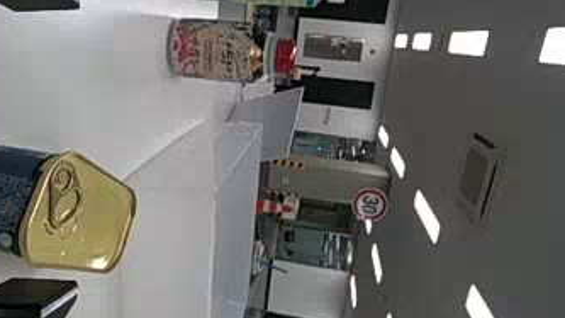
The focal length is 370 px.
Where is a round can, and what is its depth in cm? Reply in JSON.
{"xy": [214, 53], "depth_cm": 38.5}
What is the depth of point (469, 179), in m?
3.999
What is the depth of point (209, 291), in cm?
33.3
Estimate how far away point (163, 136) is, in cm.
41.4
